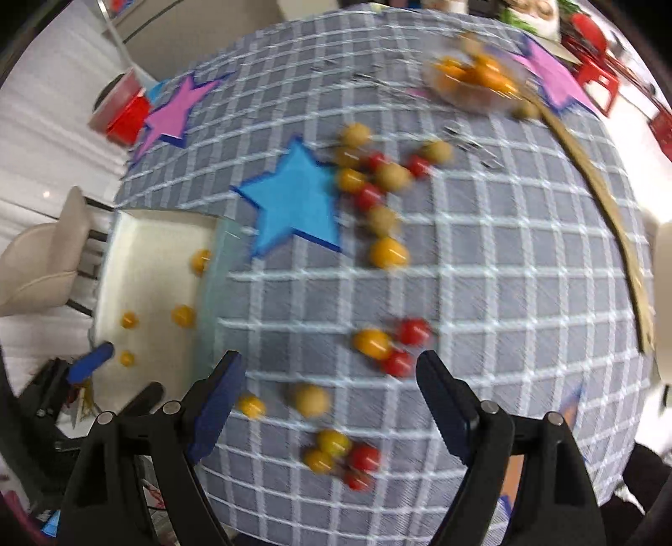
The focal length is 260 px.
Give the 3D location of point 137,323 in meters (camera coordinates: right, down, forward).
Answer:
(-0.239, 0.046, 0.254)

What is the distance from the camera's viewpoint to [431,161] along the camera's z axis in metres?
0.186

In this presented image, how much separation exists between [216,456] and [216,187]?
29.3 cm

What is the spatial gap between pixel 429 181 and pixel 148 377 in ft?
1.206

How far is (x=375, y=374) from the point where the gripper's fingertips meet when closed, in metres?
0.076

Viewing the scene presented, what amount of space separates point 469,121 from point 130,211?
16.37 inches

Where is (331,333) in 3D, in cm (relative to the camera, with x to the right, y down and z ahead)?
(0.1, 3.7, 20.2)

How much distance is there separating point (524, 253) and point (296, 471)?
0.914 feet

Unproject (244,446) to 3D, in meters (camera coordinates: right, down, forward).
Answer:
(-0.083, 0.156, 0.207)

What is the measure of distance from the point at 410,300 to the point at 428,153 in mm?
122

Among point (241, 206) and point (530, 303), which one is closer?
point (530, 303)

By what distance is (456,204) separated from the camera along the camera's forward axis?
0.190 metres

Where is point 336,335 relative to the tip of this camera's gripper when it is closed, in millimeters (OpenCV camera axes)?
(4, 2, 72)

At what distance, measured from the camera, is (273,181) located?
23.4 cm

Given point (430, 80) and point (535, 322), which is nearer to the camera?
point (535, 322)

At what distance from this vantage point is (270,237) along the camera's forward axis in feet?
0.741

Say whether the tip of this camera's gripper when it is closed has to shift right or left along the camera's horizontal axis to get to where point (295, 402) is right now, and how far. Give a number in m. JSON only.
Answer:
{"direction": "left", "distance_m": 0.027}

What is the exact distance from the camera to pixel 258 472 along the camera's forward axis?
0.200 m

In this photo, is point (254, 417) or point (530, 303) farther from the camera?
point (254, 417)

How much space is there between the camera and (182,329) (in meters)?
0.235

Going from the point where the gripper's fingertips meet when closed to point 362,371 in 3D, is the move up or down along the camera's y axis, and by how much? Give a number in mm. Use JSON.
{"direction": "down", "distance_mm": 30}

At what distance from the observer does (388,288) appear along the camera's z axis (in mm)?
196

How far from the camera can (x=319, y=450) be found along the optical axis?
18.2 centimetres

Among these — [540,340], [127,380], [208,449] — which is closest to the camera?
[208,449]

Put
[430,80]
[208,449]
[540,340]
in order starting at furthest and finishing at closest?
[430,80] → [540,340] → [208,449]

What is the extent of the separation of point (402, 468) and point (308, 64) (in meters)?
0.468

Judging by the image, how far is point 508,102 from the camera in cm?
14.9
